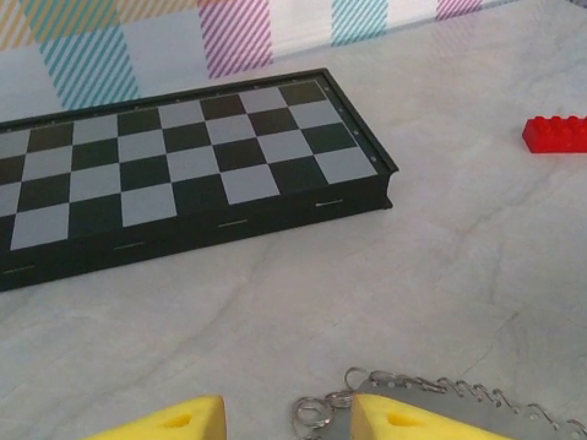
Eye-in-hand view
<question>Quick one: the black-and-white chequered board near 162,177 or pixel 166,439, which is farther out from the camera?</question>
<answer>It would be the black-and-white chequered board near 162,177.</answer>
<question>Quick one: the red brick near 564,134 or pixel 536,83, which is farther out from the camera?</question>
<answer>It would be pixel 536,83.</answer>
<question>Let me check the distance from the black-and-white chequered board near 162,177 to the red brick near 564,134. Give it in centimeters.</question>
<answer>Looks like 37.1 cm.</answer>
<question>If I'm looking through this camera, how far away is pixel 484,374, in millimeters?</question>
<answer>Somewhere near 304 mm.</answer>
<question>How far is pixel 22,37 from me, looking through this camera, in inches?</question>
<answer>Pixel 22,37 sits about 19.0 in away.</answer>
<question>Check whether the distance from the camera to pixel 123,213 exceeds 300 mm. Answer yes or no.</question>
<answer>yes</answer>
